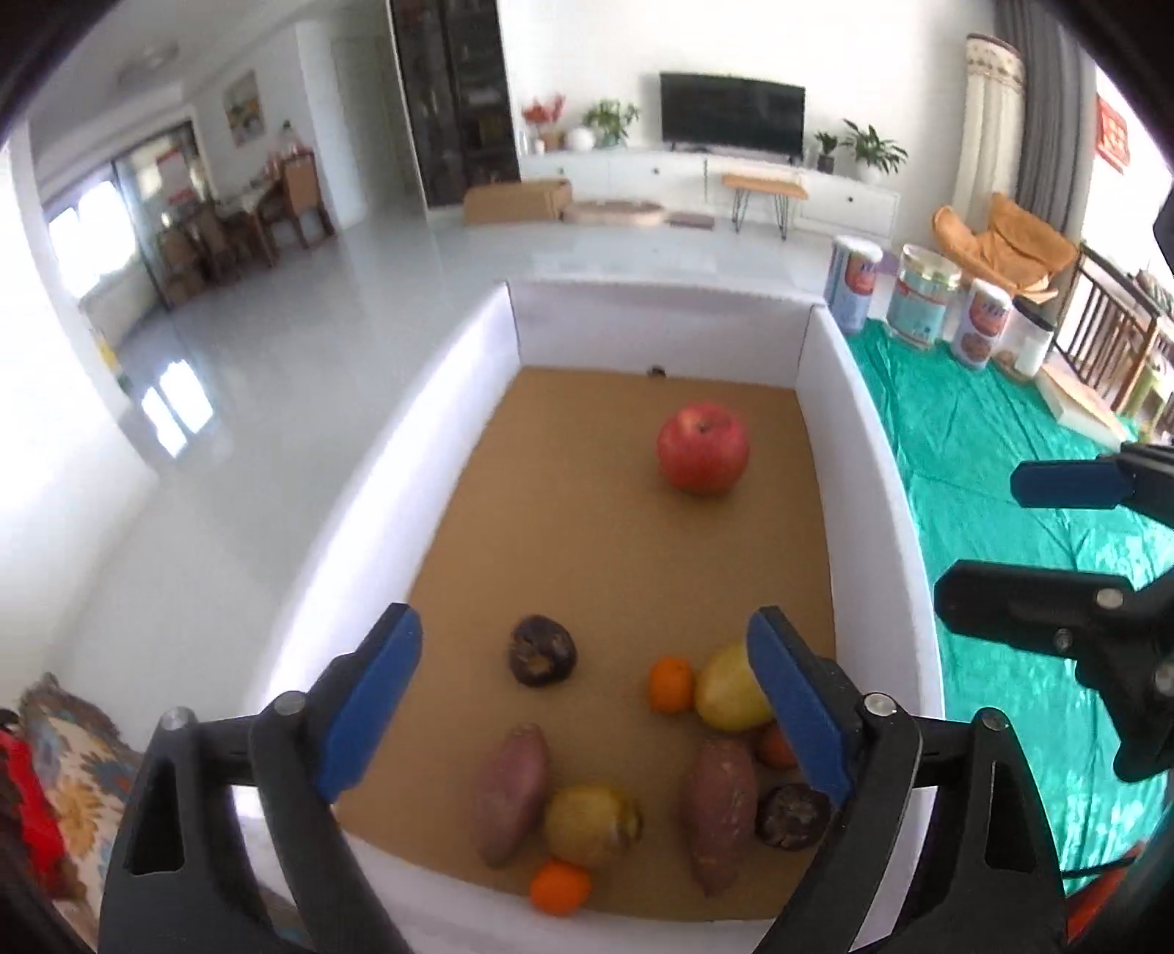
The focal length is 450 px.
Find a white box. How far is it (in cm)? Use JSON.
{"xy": [859, 412], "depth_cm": 25.1}
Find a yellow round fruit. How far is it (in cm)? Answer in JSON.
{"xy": [731, 687], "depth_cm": 20.3}
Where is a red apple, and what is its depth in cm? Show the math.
Pixel: (703, 457)
Endpoints: (656, 441), (748, 458)
Size in the image = sqrt((748 - 656)**2 + (458 - 441)**2) = 94 px
True size ~ 6.7 cm
Depth = focal length * true size / size in the image = 450 * 6.7 / 94 = 32.1 cm
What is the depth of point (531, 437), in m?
0.39
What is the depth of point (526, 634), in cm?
24.8
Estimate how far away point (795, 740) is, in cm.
7.4
